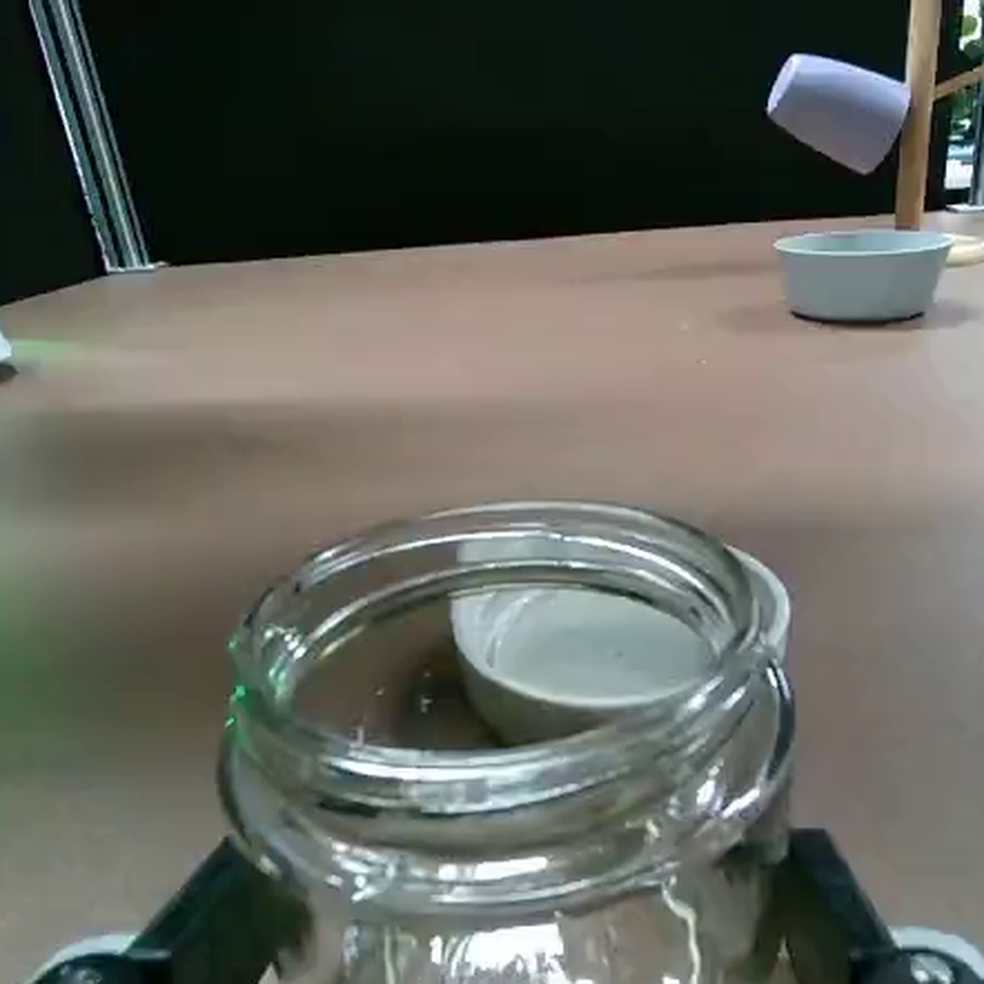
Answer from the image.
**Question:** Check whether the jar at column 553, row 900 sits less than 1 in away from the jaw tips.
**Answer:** no

